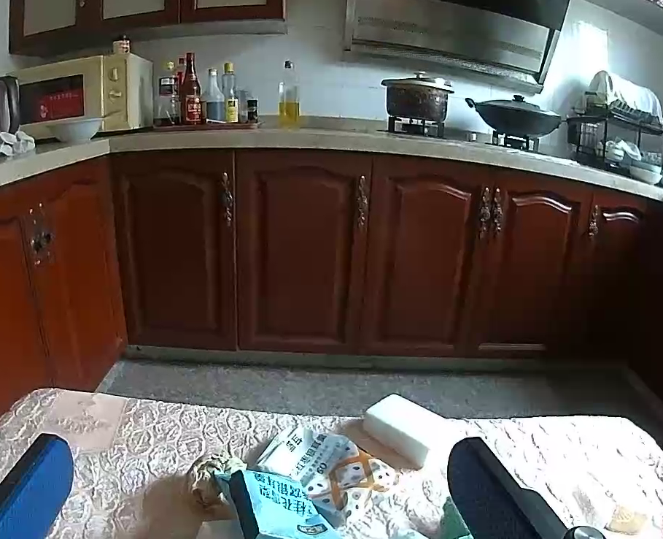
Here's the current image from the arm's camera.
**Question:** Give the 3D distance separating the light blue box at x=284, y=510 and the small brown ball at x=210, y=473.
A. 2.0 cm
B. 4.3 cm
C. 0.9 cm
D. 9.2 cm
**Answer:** D

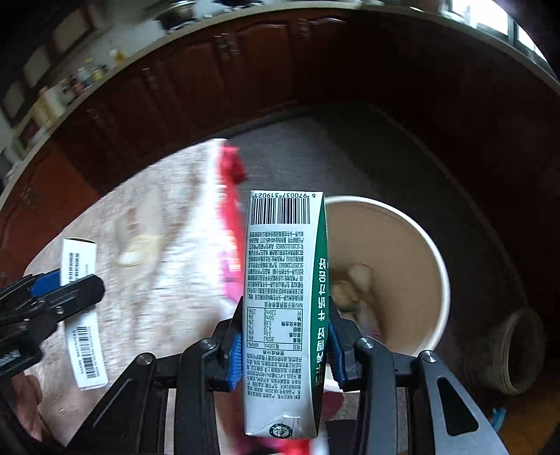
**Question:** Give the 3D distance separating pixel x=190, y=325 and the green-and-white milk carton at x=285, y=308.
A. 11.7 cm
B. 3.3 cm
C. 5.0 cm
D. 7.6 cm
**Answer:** A

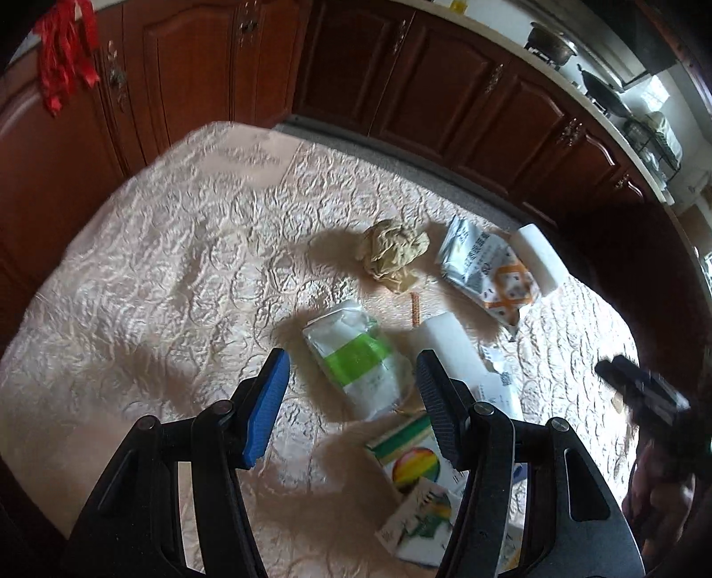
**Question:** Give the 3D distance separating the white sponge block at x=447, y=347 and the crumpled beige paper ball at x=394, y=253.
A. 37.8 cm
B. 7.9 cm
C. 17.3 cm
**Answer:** B

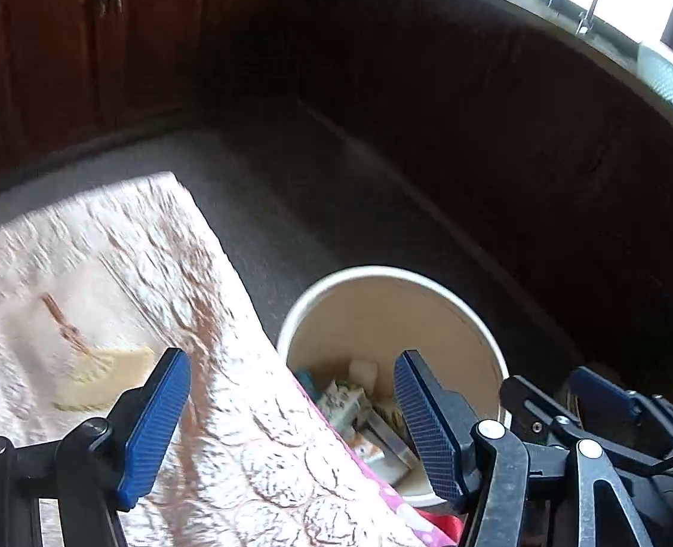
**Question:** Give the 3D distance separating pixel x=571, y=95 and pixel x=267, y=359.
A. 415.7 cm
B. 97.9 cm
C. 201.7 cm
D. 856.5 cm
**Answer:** B

